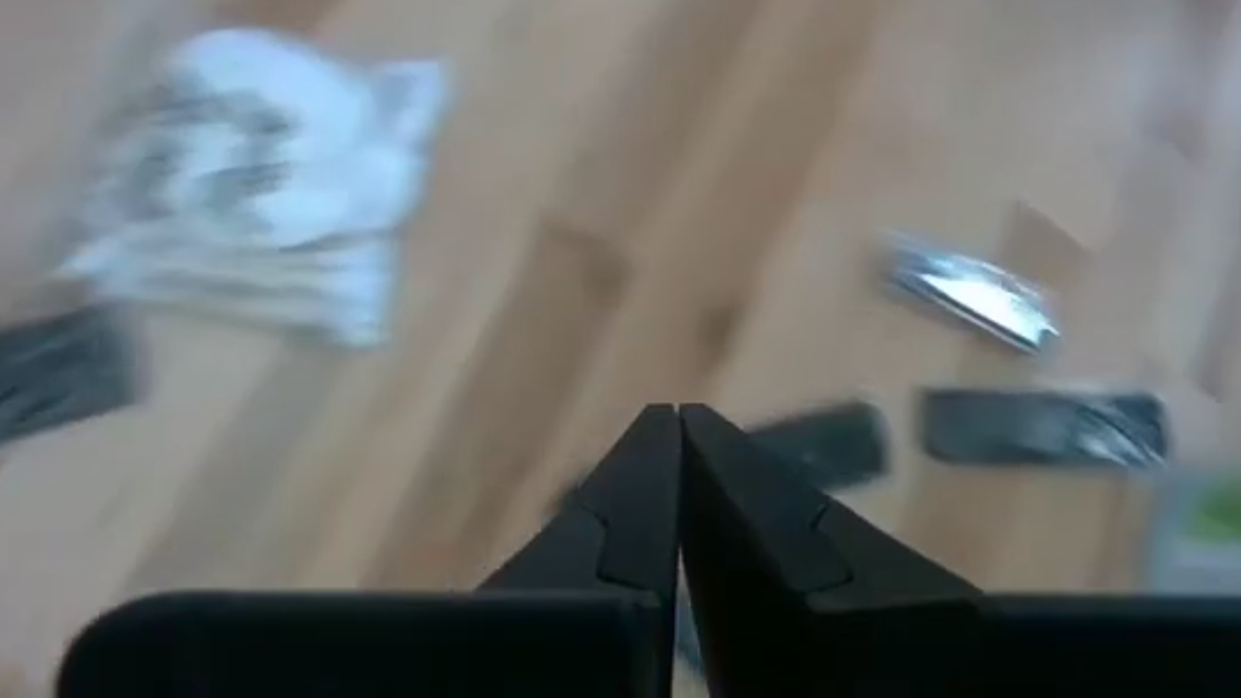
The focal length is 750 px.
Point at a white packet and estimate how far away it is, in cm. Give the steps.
Pixel: (256, 180)
Opposite edges: (228, 313), (281, 35)
Size in pixels = √((281 - 228)² + (313 - 35)²) = 283 px
Real size ≈ 8.3 cm
Depth = focal length · real size / size in pixels = 750 · 8.3 / 283 = 22.0 cm
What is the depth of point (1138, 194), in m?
0.339
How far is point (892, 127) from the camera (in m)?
0.303
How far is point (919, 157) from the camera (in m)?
0.305
